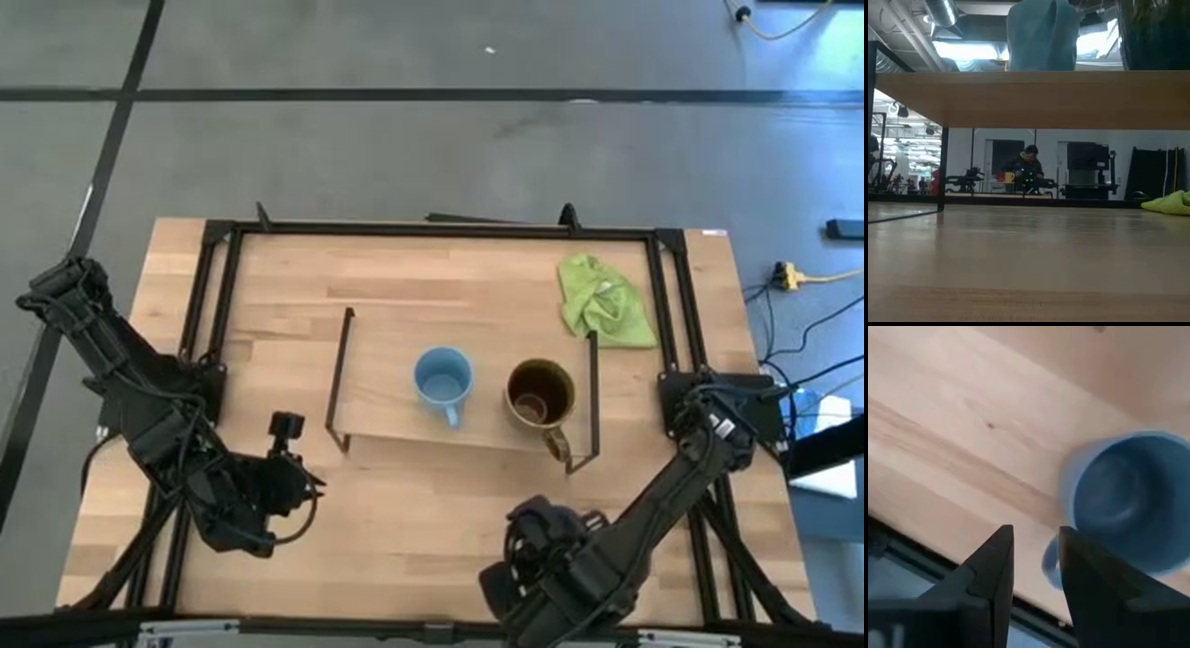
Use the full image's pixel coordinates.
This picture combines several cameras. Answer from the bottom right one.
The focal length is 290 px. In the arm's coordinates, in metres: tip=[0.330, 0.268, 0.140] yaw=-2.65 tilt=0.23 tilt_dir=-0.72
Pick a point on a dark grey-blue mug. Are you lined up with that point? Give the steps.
Dark grey-blue mug: pixel (1143, 500)
Going straight down, the gripper lands at: (1037, 482)
Offset right in the picture: about 0.092 m
Offset up in the picture: about -0.015 m
Picture right, in the arm's axes = (cos(yaw), sin(yaw)) = (cos(-2.65), sin(-2.65)) = (-0.882, -0.472)
Picture up, in the arm's axes = (-sin(yaw), cos(yaw)) = (0.472, -0.882)
Move = offset right * picture right + offset up * picture up = 0.092 * (-0.882, -0.472) + (-0.015) * (0.472, -0.882) = (-0.088, -0.030) m
Goal = tip + move = (0.330, 0.268) + (-0.088, -0.030) = (0.242, 0.238) m
Length of the move = sqrt((-0.088)^2 + (-0.030)^2) = 0.093 m
Lined up (within 0.02 m)? 0.093 >= 0.02, so no
